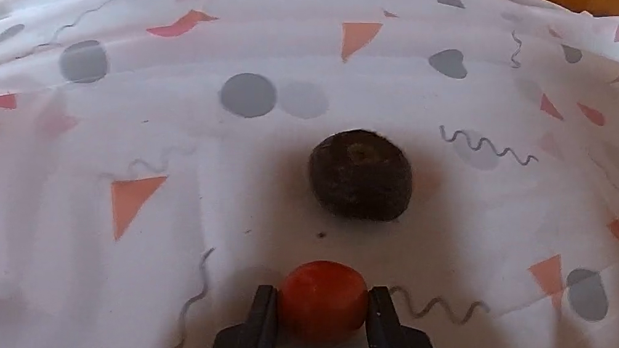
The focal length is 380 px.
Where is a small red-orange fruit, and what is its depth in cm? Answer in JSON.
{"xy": [322, 310], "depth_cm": 10.7}
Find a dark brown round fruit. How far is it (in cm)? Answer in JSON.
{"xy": [359, 184], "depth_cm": 14.5}
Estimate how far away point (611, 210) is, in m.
0.189
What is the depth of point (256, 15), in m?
0.239
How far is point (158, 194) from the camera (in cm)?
14.6
